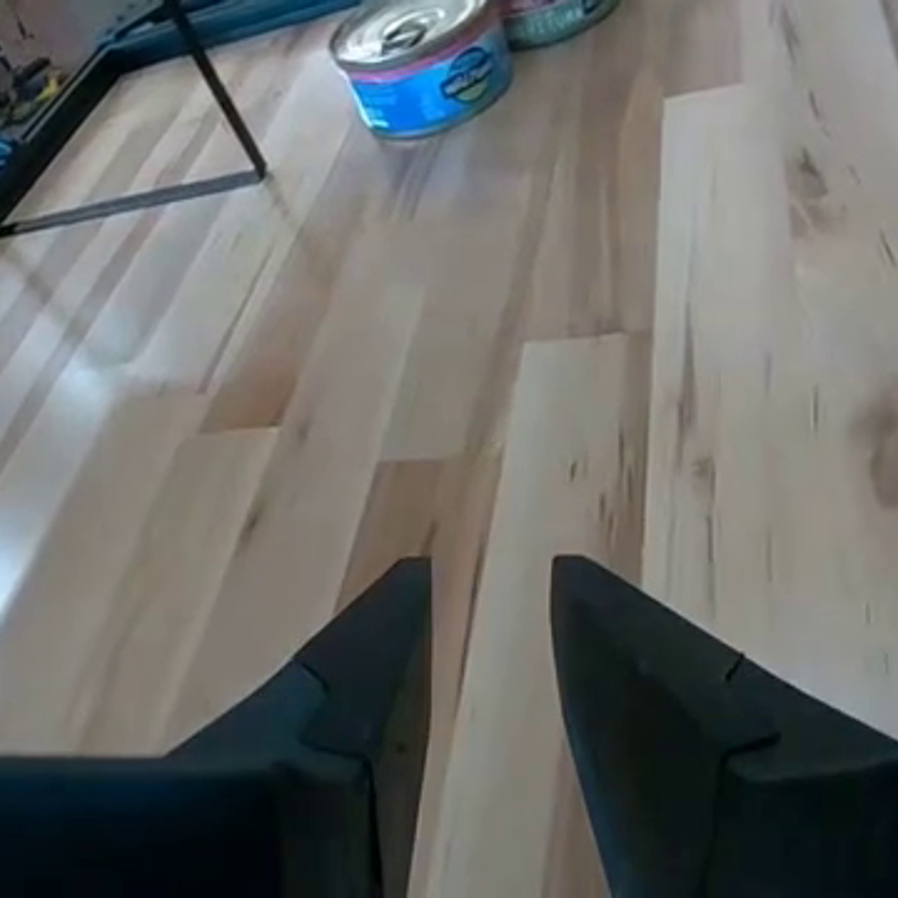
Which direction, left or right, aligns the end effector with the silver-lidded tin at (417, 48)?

left

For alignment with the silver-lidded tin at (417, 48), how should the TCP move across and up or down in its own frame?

left 0.016 m, up 0.105 m

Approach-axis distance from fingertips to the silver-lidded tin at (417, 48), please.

0.313 m

